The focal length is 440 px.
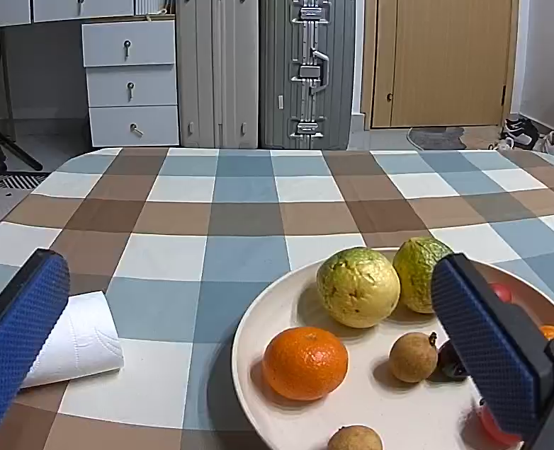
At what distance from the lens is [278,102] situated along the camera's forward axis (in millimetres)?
1776

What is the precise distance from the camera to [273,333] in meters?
0.251

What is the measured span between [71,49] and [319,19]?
4.186 feet

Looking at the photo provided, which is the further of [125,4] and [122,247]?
[125,4]

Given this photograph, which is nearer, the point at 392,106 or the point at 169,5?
the point at 169,5

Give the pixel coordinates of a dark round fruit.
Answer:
(450, 363)

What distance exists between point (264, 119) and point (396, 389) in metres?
1.684

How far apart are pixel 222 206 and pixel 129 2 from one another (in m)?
1.509

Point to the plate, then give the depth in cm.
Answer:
(261, 397), 21.3 cm

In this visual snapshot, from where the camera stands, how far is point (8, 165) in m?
1.735

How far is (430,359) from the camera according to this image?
22.6 centimetres

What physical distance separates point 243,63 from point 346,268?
1599mm

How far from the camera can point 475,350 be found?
8.9cm

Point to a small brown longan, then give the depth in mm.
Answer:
[411,358], 226 mm

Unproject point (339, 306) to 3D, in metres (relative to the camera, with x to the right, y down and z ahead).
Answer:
(0.037, 0.049, 0.253)

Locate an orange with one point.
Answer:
(305, 363)

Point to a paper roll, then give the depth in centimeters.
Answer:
(81,340), 20.3 centimeters

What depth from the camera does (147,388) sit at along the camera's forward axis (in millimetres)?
224

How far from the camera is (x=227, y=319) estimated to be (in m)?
0.282

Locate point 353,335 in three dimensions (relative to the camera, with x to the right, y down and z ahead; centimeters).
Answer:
(4.7, 7.0, 26.3)

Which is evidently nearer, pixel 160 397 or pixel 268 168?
pixel 160 397

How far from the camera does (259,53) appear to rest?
1.706 metres
